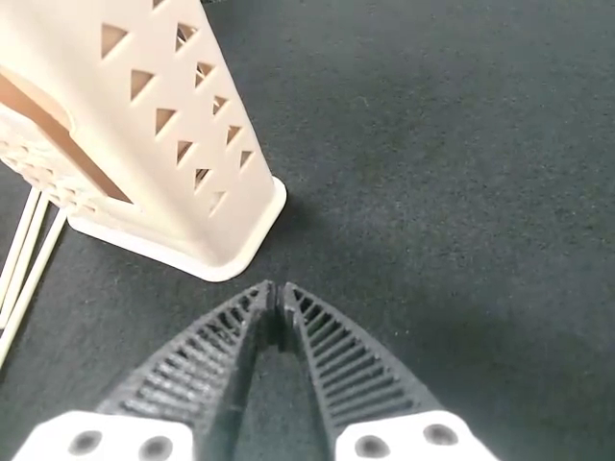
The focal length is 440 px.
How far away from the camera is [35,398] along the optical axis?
0.21m

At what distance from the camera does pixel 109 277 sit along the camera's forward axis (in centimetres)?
23.4

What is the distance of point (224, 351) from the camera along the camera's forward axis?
0.339 ft

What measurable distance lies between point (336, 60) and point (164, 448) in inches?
9.69

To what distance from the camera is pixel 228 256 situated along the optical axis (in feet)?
0.66

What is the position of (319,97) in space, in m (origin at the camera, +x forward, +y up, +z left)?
(0.260, 0.074, -0.010)

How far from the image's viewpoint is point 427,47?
0.26 metres

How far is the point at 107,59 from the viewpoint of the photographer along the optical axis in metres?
0.14

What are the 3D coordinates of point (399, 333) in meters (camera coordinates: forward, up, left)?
(0.175, -0.045, -0.039)

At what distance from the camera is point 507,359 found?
0.523 feet

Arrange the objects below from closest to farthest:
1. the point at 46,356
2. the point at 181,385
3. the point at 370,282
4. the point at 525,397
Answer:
1. the point at 181,385
2. the point at 525,397
3. the point at 370,282
4. the point at 46,356

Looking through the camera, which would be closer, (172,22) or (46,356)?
(172,22)

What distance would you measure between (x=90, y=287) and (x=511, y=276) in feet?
0.68

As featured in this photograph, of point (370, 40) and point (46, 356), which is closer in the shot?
point (46, 356)

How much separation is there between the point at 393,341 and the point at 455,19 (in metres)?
0.20

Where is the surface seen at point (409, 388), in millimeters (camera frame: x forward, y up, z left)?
(91, -35, -22)

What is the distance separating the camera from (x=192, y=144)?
17.3 cm

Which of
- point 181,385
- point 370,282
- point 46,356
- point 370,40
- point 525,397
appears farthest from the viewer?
point 370,40

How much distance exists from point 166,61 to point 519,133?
0.527 feet

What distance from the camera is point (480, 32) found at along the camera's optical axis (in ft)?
0.82

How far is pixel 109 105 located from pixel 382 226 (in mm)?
123

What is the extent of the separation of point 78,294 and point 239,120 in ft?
0.43

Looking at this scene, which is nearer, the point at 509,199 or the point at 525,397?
the point at 525,397
